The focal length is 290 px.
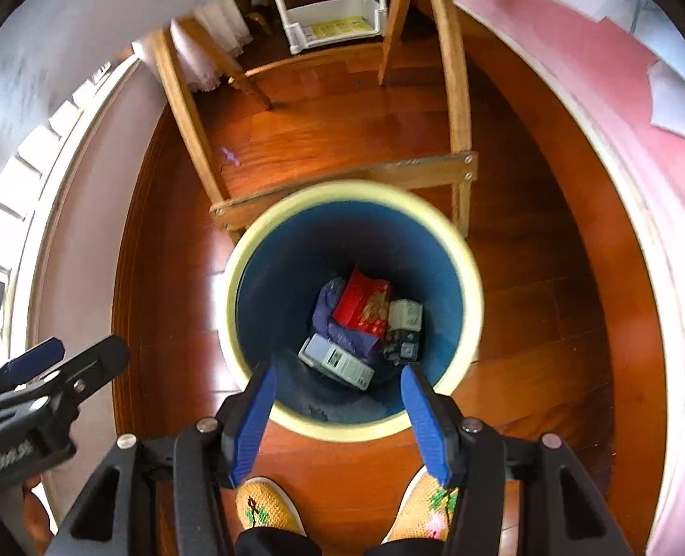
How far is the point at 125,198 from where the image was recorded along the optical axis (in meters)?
0.549

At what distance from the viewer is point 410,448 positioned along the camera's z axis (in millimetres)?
414

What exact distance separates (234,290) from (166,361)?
16.14 inches

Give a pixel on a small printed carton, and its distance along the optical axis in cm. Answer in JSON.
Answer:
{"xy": [403, 330], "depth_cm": 39.2}

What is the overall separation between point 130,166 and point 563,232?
41.64 inches

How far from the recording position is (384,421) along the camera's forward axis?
0.689ft

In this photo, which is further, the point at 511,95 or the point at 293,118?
the point at 293,118

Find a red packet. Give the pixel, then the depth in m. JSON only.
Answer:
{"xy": [363, 304], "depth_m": 0.442}

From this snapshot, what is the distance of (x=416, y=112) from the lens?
63.0cm

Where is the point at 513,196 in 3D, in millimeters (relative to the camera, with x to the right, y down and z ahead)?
(367, -180, 522)

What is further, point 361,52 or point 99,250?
point 361,52

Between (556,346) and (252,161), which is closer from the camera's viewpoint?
(556,346)

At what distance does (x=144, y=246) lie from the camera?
1.969 feet

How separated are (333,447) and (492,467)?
1.488 ft

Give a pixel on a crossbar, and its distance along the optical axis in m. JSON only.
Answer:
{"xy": [406, 174], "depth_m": 0.392}

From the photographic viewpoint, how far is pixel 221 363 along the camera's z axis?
50.3 centimetres

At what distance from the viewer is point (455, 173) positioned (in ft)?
1.279

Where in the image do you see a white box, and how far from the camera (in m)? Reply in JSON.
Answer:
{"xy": [337, 363], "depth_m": 0.406}

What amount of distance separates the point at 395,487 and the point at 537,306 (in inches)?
16.45

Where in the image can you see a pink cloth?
(619, 125)

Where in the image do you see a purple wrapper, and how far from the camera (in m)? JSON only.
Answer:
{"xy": [326, 307], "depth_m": 0.454}

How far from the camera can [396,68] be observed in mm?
698

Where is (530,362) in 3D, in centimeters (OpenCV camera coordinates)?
(34.1, 14.8, 42.2)
